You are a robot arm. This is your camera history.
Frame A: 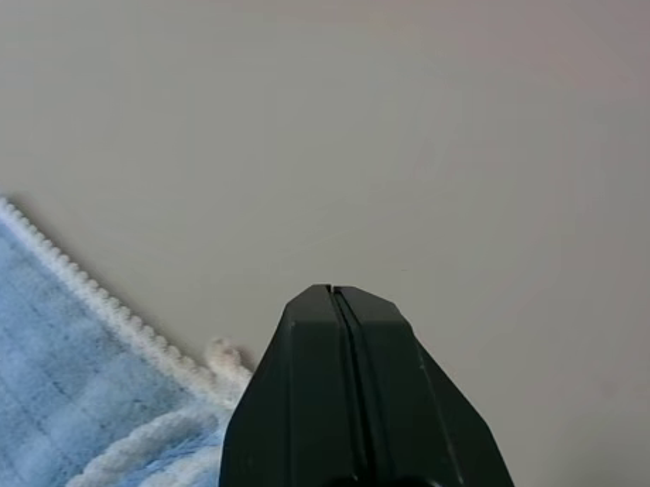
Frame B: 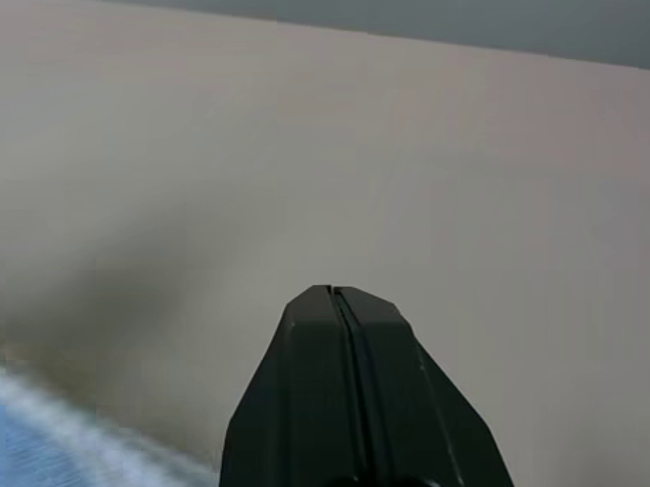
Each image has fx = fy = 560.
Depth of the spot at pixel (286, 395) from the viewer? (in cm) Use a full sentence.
The scene depth at the spot at pixel (286, 395) is 6.5 centimeters.
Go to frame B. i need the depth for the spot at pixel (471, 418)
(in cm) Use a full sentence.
The distance from the camera to the spot at pixel (471, 418) is 6.7 centimeters.
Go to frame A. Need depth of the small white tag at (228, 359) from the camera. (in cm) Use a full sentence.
The picture puts the small white tag at (228, 359) at a depth of 16.8 centimeters.
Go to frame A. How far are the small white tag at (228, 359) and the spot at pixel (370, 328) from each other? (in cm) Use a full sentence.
The direct distance between the small white tag at (228, 359) and the spot at pixel (370, 328) works out to 10.3 centimeters.
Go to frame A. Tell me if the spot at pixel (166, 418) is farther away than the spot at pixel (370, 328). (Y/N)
Y
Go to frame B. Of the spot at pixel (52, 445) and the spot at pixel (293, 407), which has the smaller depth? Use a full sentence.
Looking at the spot at pixel (52, 445) and the spot at pixel (293, 407), what sits nearer the lens is the spot at pixel (293, 407).
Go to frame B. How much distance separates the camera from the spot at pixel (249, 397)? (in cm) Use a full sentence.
From the look of it, the spot at pixel (249, 397) is 7.1 centimeters from the camera.
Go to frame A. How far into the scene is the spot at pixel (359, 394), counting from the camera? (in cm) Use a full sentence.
From the look of it, the spot at pixel (359, 394) is 6.7 centimeters from the camera.
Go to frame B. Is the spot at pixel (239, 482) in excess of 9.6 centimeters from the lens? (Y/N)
N
